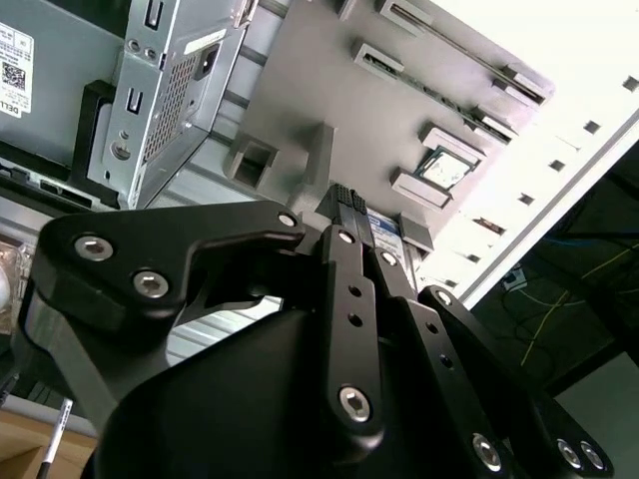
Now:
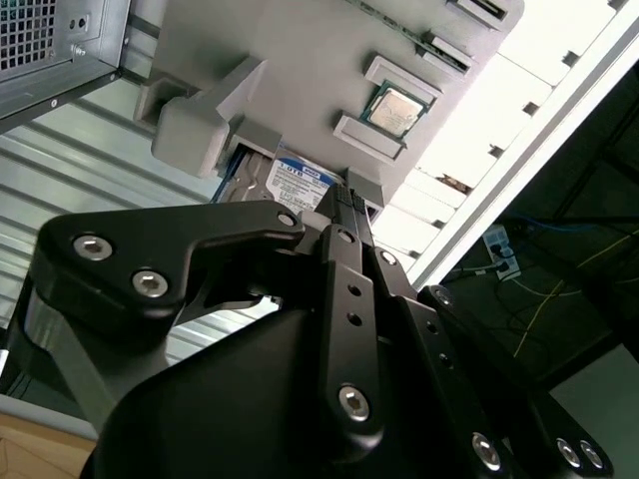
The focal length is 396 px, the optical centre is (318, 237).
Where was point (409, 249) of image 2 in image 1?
[446, 279]
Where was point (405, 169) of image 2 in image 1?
[449, 214]
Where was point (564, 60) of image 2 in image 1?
[586, 127]
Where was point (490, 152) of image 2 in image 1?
[520, 199]
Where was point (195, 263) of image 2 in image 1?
on the gripper
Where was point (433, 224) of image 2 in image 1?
[469, 258]
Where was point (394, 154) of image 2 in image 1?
[442, 203]
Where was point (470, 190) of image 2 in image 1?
[503, 230]
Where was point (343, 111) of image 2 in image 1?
[401, 168]
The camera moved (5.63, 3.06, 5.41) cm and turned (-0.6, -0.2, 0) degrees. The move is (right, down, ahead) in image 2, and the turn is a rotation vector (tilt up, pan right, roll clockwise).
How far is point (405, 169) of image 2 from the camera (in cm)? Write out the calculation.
Match in image 1: (449, 214)
Lens distortion: small
Corrected for the turn = (449, 214) rotated by (0.6, 0.2, 0) degrees = (451, 210)
Parallax in x = 451 − 405 = 46 px
Pixels from centre = 451 − 318 = 133 px
Depth = (focal length × move right − pixels from centre × move ahead) ÷ parallax = (396 × 5.63 − 133 × 5.41) ÷ 46 = (2229.48 − 719.53) ÷ 46 = 1509.95 ÷ 46 = 32.8 cm
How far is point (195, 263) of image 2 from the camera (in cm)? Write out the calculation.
Match in image 1: it moves with the camera, so can't triangulate
Depth ≈ 9.0 cm
